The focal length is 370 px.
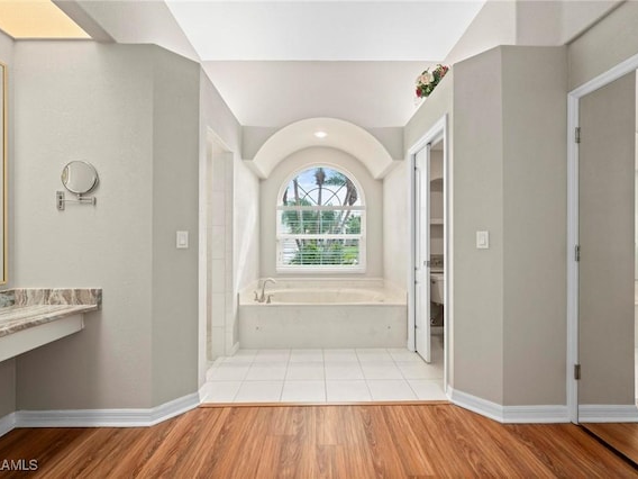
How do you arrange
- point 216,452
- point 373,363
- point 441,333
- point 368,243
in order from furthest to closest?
point 368,243
point 441,333
point 373,363
point 216,452

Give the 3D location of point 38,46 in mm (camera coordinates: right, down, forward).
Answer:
(-1837, -1263, 2449)

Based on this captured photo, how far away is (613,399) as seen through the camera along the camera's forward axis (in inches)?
87.5

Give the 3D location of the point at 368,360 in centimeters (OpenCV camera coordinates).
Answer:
(50, 121, 373)

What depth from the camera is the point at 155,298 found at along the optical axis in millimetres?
2478

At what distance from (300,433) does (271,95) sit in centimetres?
372

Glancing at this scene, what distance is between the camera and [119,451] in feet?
7.06

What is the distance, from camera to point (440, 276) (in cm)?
425

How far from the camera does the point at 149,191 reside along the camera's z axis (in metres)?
2.46

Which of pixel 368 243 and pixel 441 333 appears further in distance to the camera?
pixel 368 243

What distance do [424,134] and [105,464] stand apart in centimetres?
341

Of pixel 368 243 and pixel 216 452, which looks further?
pixel 368 243

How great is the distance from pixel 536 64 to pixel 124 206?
2907 millimetres

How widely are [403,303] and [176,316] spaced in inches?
99.8

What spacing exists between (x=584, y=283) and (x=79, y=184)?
3.35 metres

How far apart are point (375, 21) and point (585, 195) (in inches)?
105

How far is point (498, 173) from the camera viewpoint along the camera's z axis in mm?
2516

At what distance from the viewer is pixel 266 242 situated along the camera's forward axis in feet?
18.7

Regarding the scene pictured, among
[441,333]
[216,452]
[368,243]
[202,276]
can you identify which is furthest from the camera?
[368,243]

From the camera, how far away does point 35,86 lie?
2447 mm

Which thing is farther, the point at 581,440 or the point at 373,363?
the point at 373,363

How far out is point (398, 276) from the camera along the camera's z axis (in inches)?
190

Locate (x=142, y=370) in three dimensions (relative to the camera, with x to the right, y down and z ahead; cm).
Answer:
(-117, 86, 246)
